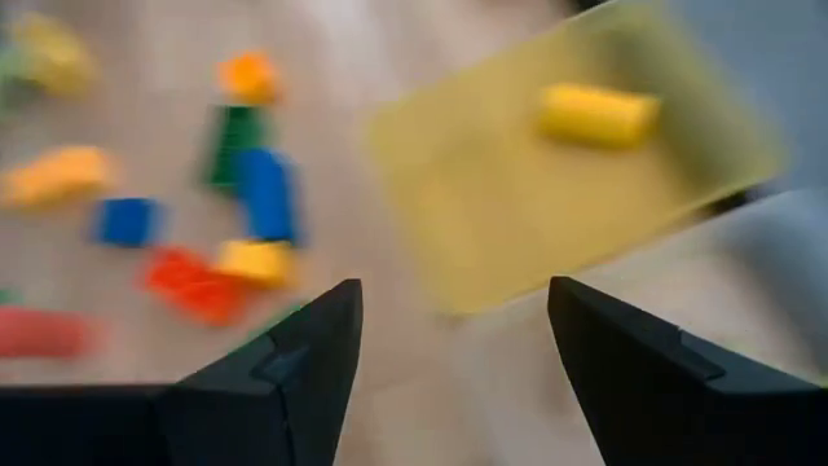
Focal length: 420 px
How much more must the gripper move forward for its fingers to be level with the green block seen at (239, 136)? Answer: 21.2 cm
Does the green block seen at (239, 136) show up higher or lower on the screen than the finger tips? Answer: higher
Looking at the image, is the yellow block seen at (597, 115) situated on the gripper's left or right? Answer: right
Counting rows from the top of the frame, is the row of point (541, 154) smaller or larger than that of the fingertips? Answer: smaller
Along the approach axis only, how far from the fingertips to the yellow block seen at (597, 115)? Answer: 17.6 cm
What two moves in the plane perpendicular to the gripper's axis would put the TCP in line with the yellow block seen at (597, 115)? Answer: right: 10.4 cm; up: 3.2 cm
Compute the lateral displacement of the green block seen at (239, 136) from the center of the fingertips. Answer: left: 13.6 cm
